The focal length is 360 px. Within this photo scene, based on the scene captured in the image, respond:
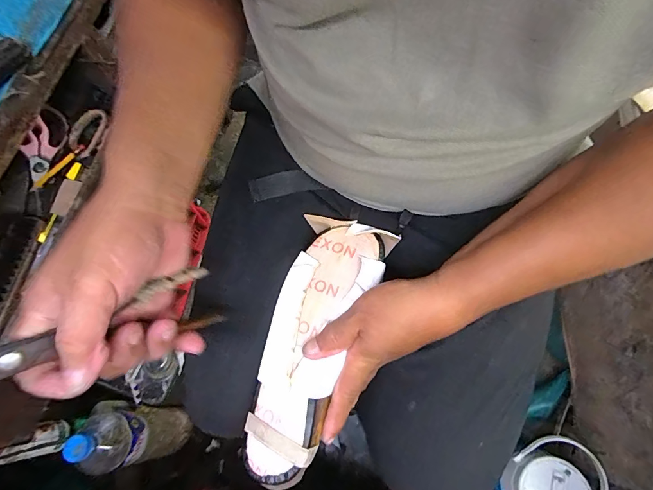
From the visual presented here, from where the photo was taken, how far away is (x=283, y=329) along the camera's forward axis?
34.4 cm

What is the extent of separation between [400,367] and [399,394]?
2.3cm

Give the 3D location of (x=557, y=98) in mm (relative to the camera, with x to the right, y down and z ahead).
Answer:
(125, -79, 195)

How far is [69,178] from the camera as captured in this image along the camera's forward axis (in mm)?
526

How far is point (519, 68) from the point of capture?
195mm

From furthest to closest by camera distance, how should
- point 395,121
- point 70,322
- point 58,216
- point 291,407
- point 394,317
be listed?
1. point 58,216
2. point 291,407
3. point 394,317
4. point 395,121
5. point 70,322

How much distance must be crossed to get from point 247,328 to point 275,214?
0.114 meters

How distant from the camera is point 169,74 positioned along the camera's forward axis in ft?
0.886

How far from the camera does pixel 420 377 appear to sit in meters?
0.324

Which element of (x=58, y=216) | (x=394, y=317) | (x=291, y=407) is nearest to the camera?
(x=394, y=317)

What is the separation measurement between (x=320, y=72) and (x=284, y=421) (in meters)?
0.281

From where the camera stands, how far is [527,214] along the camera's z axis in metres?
0.275

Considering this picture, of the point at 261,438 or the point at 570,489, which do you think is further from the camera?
the point at 570,489

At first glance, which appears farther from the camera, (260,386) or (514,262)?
(260,386)

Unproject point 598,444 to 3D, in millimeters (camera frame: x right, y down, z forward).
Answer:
(455, 334, 606)

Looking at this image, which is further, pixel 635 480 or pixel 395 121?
pixel 635 480

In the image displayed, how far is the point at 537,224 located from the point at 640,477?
1.672 feet

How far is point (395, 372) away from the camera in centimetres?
33.8

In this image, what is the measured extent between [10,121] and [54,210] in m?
0.121

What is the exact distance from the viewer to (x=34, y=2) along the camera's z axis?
0.524 m

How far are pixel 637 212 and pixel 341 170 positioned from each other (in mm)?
212

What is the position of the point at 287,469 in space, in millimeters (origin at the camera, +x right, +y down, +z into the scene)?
(-31, 185, 301)

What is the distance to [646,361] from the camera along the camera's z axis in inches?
20.50
